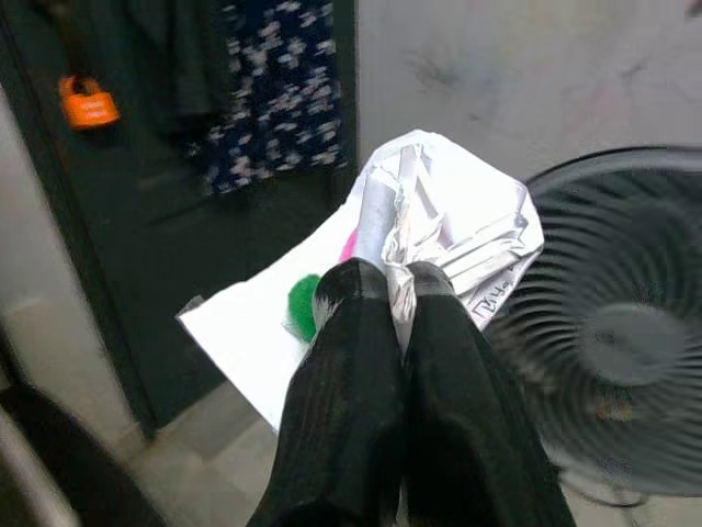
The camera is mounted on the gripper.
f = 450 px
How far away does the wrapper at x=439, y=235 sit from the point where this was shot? 117 millimetres.
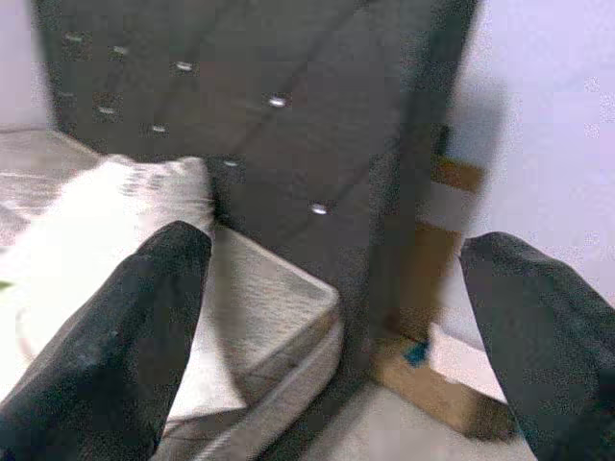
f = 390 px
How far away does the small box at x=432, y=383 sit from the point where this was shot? 991 millimetres.
